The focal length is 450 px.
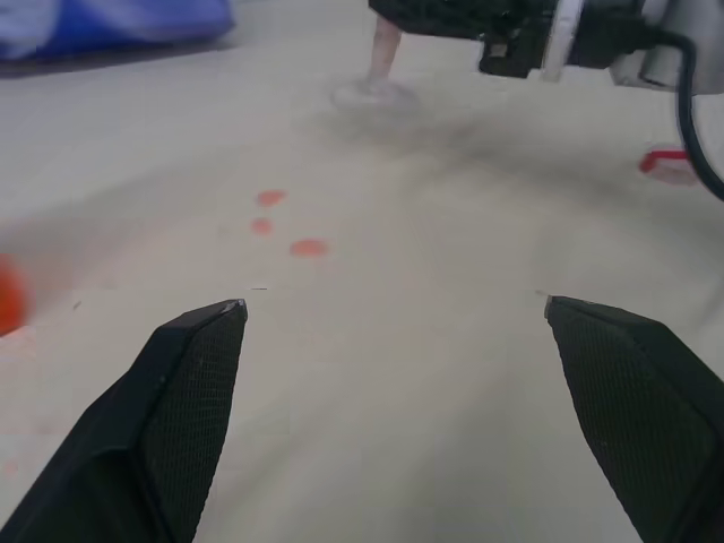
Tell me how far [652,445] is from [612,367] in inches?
0.57

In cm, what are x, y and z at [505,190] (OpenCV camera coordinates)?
(9.5, -5.8, 29.9)

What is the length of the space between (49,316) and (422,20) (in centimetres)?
23.5

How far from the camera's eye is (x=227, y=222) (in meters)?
0.26

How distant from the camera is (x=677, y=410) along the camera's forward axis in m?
0.06

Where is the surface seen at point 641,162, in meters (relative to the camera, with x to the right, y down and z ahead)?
(0.216, -0.089, 0.344)

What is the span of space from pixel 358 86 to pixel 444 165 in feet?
0.51

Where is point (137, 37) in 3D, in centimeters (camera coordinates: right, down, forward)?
(-22.1, -23.3, 42.9)

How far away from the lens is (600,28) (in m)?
0.21

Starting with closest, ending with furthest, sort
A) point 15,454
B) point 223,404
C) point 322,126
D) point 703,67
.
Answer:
point 223,404 < point 15,454 < point 703,67 < point 322,126

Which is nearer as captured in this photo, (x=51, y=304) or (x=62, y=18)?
(x=51, y=304)

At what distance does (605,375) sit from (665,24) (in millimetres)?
201

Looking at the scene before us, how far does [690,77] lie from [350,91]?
0.28 metres

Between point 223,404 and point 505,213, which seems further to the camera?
point 505,213

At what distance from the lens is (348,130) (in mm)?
355

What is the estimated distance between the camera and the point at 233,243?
0.797 feet

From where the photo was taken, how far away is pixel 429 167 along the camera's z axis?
0.32 m

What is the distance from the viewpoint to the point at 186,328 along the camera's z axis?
77 millimetres

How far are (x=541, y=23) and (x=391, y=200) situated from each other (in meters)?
0.12

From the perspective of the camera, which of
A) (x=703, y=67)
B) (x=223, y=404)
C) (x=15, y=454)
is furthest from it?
(x=703, y=67)

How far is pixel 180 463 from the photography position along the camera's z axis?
0.219ft

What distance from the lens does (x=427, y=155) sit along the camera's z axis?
1.089ft
